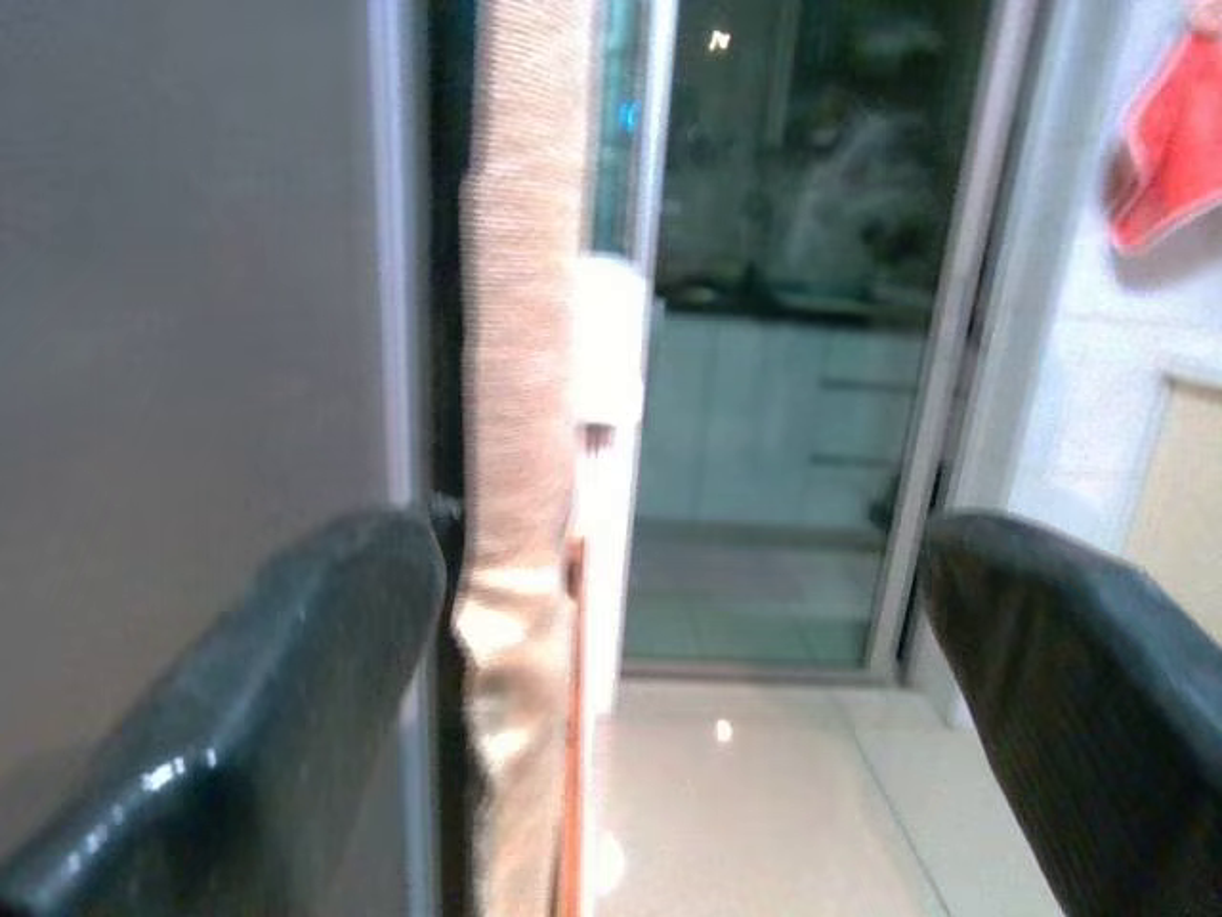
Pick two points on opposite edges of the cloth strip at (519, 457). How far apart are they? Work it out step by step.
True size ~ 3.1 cm
Edge pixels: (467, 456), (576, 459)
Apparent size = sqrt((576 - 467)**2 + (459 - 456)**2) = 109 px
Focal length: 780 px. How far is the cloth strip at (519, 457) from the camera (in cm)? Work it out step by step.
Distance = focal length * true size / apparent size = 780 * 3.1 / 109 = 22.2 cm
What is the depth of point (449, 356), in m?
0.20
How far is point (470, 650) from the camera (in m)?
0.22
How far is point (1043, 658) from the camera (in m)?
0.07
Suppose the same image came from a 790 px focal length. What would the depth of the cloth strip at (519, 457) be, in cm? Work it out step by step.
Distance = focal length * true size / apparent size = 790 * 3.1 / 109 = 22.5 cm
